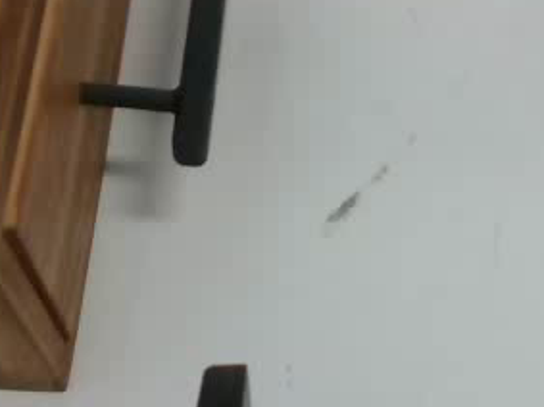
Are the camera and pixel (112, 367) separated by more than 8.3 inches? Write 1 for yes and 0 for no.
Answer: 1
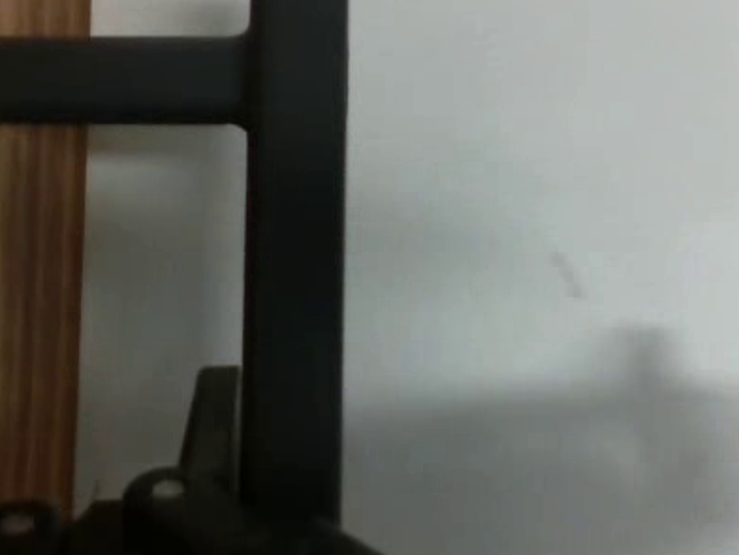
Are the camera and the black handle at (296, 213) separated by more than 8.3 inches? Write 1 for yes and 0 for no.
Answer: 0
